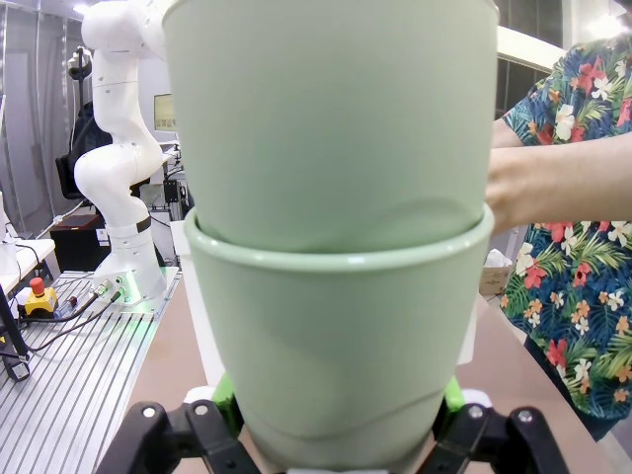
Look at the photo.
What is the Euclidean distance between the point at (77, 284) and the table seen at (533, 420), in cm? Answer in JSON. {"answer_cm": 110.6}
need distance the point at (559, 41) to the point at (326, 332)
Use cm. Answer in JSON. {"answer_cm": 736.3}
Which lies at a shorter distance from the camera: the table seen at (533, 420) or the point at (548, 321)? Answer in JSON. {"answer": "table seen at (533, 420)"}
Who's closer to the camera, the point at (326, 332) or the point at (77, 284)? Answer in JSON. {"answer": "point at (326, 332)"}
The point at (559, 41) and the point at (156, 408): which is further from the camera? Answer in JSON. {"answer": "point at (559, 41)"}
